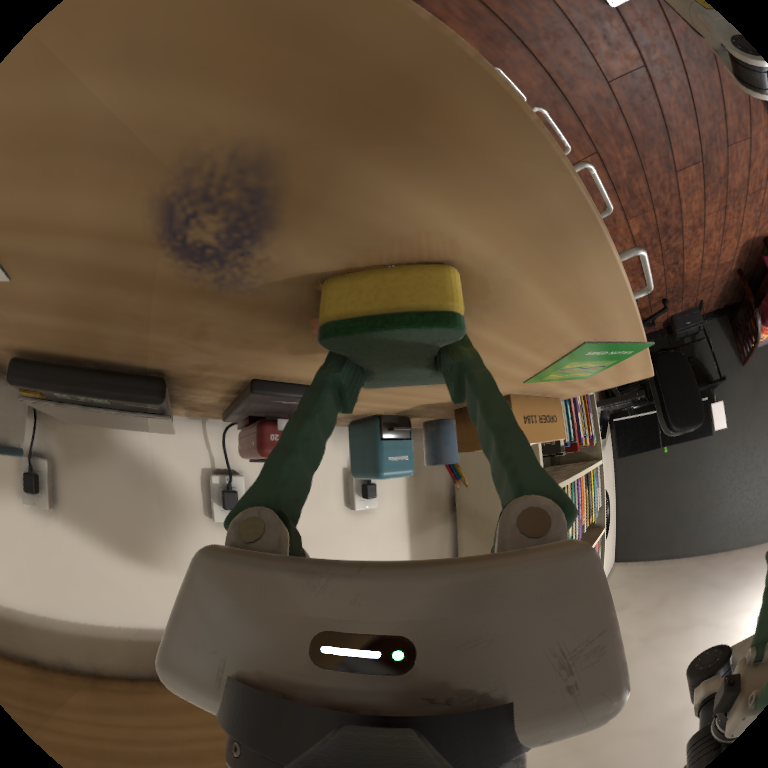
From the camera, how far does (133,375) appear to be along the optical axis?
0.690 ft

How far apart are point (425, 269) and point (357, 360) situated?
58 millimetres

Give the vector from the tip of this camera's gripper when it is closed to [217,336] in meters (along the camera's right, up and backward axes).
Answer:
(-0.120, 0.013, -0.003)

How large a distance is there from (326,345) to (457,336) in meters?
0.057

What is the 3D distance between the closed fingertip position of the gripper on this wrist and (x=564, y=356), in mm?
189

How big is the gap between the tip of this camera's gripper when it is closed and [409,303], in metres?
0.058

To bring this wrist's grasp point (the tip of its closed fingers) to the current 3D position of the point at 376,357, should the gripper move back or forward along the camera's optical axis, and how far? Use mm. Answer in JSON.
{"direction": "back", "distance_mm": 27}

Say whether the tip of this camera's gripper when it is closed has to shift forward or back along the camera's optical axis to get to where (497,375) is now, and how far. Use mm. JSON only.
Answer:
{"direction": "forward", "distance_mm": 146}

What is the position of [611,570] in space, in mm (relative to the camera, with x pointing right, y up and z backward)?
(2382, -1953, -2087)

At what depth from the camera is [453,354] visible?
0.456 ft

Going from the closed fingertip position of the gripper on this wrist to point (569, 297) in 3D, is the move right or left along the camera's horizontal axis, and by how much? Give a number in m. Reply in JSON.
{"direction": "right", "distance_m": 0.102}

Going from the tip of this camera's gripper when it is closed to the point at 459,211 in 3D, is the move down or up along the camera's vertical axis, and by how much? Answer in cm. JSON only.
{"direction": "up", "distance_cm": 4.4}

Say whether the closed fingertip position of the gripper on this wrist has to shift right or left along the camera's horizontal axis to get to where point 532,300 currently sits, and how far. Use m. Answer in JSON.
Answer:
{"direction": "right", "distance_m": 0.078}

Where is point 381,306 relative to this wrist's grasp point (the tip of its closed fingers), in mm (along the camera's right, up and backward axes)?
(-11, 13, 55)

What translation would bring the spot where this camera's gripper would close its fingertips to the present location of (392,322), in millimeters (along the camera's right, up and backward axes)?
(-6, 6, 58)

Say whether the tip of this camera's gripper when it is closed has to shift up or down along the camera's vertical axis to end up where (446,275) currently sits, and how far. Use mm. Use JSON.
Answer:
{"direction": "up", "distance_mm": 28}

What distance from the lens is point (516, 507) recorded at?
67 mm

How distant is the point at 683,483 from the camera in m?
1.824

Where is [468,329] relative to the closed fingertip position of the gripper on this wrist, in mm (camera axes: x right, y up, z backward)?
(48, 19, -22)

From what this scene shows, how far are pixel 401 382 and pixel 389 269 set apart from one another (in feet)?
0.292
